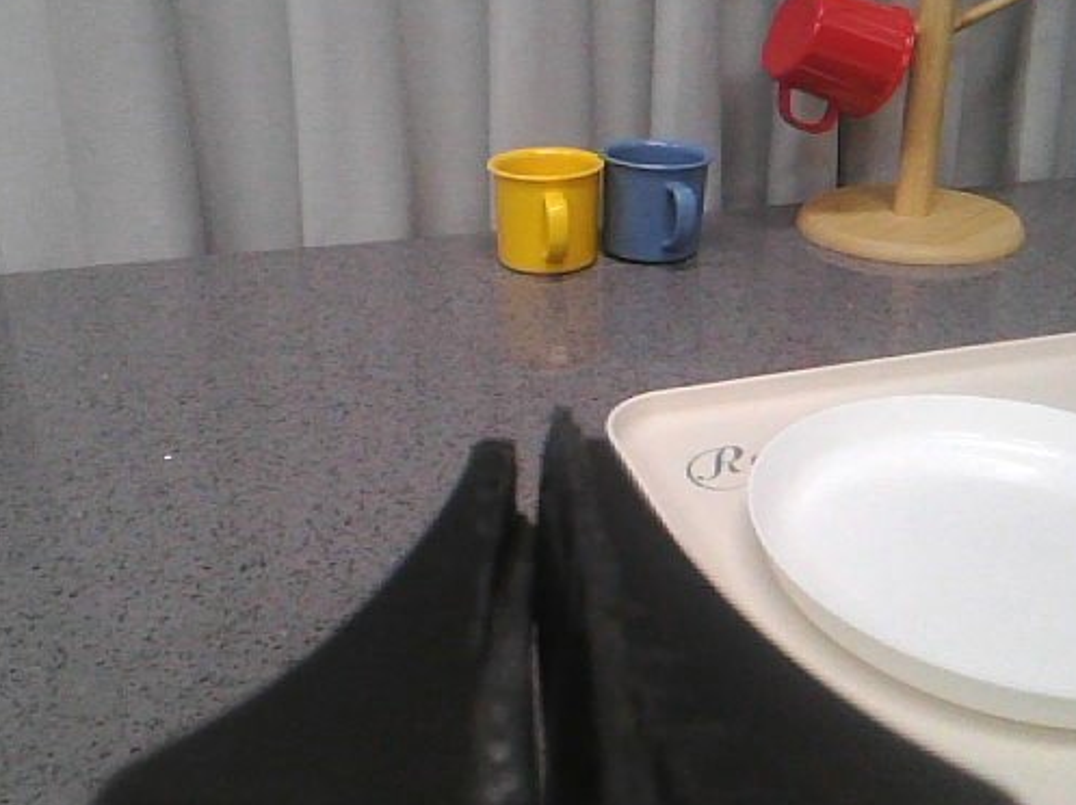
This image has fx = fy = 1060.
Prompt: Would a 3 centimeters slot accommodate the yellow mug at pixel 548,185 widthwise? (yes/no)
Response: no

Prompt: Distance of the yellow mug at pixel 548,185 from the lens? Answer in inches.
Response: about 26.2 inches

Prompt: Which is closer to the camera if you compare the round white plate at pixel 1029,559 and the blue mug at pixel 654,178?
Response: the round white plate

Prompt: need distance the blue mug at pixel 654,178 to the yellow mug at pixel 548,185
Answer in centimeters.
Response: about 7.2 centimeters

